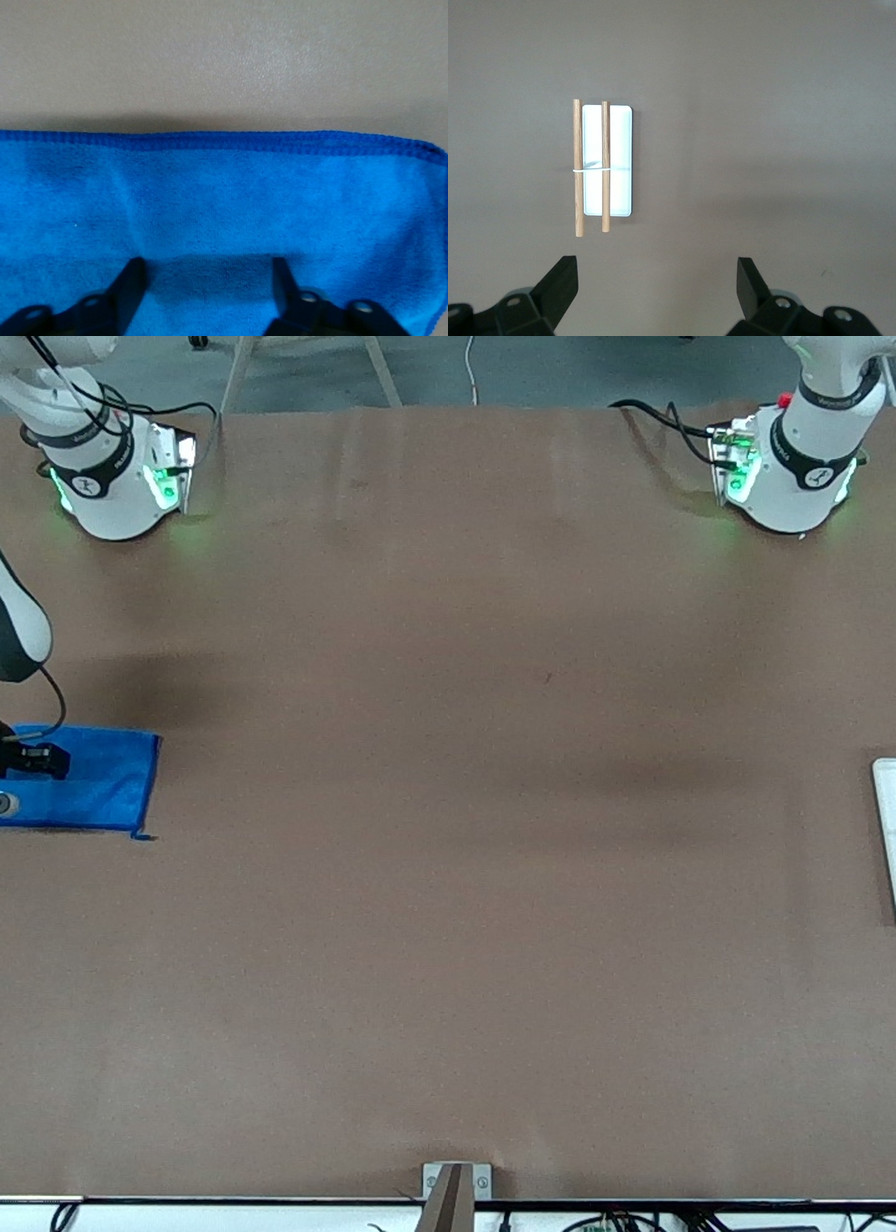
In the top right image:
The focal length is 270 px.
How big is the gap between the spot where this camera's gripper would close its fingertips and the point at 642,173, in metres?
0.448

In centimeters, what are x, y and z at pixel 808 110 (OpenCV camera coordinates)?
(29.2, -13.0, 58.5)

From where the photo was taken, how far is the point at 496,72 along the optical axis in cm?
58.3

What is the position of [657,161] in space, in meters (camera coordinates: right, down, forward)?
(-0.037, -0.021, 0.601)

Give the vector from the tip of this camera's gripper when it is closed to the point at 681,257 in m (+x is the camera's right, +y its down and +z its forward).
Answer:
(0.027, 0.139, 0.463)

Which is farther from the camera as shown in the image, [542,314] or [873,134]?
[873,134]

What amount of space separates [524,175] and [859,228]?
2.530 ft

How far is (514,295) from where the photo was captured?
0.120 m

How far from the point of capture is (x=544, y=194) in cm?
61.4

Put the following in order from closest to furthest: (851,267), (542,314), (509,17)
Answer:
1. (542,314)
2. (509,17)
3. (851,267)

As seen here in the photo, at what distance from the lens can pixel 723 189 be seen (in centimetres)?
60.7

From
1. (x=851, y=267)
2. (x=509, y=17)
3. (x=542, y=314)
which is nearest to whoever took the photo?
(x=542, y=314)

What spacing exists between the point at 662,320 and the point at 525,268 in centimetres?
34.8

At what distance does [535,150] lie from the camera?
603 millimetres

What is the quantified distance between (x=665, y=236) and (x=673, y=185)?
0.120m

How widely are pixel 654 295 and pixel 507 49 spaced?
25.20 inches

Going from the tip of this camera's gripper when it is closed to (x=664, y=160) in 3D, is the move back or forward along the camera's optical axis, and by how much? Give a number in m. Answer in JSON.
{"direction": "forward", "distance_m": 0.437}

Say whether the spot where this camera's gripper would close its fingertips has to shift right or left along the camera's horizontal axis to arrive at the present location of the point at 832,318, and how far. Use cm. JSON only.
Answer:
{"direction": "right", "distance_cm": 6.7}

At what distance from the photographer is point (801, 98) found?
582mm

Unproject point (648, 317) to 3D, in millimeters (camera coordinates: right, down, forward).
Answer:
(-62, 351, 647)

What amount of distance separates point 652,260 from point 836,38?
630mm

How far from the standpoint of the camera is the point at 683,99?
0.585m

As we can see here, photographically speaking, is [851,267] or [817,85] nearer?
[817,85]

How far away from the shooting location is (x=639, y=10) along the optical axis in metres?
0.565

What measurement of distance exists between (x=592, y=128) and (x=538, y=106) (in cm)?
12.7

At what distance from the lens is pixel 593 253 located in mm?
629
